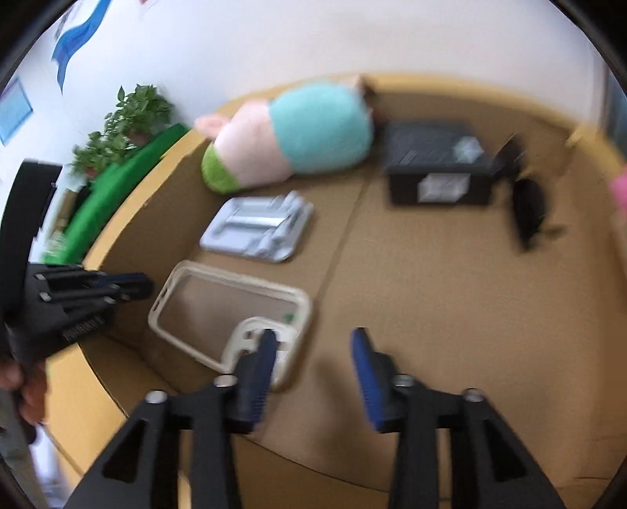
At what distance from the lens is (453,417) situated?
0.06 meters

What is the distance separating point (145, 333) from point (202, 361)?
95 millimetres

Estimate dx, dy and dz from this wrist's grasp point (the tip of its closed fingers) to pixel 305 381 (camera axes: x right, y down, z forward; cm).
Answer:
(-0.7, 3.6, 1.8)

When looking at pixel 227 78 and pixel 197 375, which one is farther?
pixel 227 78

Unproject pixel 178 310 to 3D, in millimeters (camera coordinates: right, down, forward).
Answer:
(-134, 38, 208)

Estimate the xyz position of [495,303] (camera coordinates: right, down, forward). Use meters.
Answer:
(0.129, 0.022, 0.134)

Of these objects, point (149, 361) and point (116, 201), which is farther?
point (116, 201)

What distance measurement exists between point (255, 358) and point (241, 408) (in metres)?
0.03

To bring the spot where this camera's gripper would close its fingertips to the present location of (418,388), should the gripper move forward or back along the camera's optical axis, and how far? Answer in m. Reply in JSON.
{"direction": "back", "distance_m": 0.057}

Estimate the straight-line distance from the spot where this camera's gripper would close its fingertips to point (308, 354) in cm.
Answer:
3.4

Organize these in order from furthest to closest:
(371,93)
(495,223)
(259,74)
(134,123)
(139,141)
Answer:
(139,141) > (134,123) > (259,74) > (371,93) > (495,223)

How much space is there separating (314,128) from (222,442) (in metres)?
0.22

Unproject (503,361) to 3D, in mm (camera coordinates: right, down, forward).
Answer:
(124, 59, 113)

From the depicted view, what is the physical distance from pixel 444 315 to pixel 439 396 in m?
0.09

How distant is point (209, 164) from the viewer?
217 mm

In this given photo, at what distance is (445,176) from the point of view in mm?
153

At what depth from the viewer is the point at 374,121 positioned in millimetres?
231

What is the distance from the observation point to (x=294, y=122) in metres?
0.18

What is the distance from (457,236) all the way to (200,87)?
3.524 ft

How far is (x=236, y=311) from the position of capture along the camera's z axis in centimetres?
18.9

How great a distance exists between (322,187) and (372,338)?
0.16 meters

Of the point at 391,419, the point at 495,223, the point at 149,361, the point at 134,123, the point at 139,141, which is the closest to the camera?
the point at 391,419

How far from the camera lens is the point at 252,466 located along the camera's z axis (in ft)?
0.33

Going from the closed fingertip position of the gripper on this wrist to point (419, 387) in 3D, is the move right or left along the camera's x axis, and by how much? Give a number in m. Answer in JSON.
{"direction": "right", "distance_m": 0.036}

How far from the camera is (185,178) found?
0.724 ft

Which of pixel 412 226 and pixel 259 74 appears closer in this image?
pixel 412 226

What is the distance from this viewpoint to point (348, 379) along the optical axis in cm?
14.1
